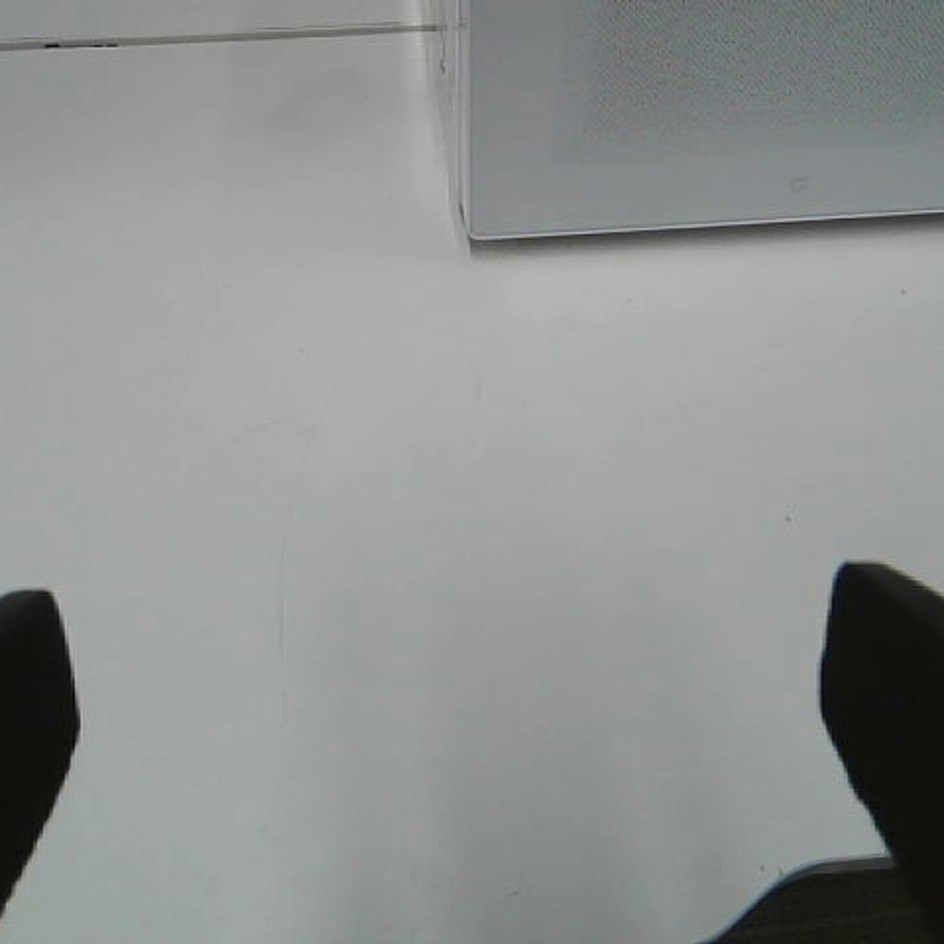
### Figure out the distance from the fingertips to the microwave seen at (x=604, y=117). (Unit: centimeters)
38.3 centimeters

